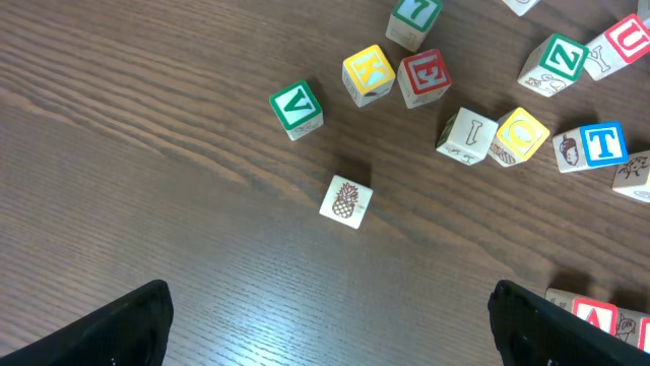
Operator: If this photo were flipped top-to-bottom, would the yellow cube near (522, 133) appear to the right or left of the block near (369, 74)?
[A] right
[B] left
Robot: A
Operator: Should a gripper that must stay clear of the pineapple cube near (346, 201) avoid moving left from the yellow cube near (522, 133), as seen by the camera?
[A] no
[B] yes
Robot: B
